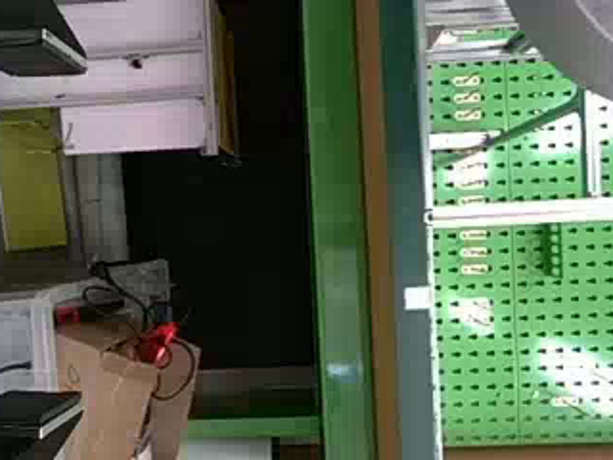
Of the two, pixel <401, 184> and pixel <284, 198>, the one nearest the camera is pixel <401, 184>.
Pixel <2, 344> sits 62.6 centimeters from the camera.
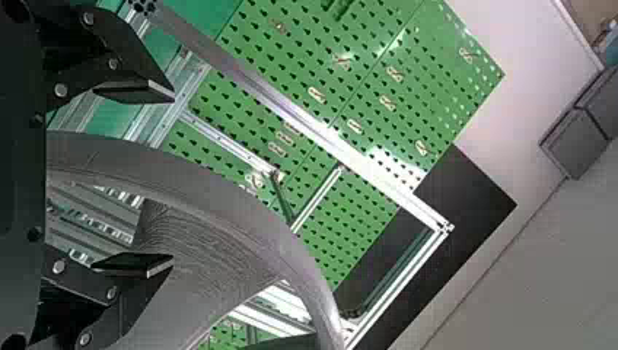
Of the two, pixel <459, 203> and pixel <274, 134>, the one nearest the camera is pixel <274, 134>.
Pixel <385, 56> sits 118.7 centimeters from the camera.
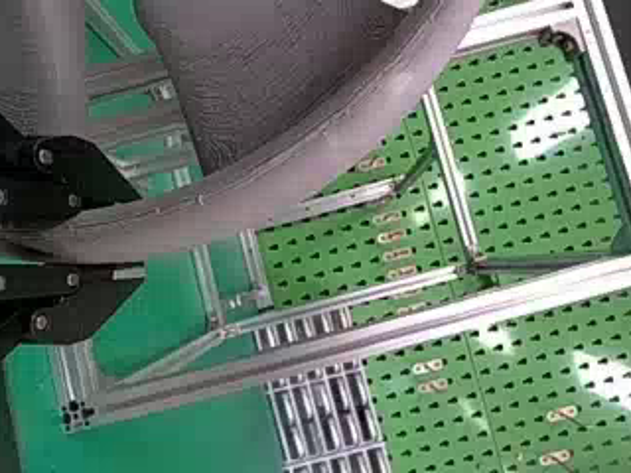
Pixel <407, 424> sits 108.7 centimeters from the camera.
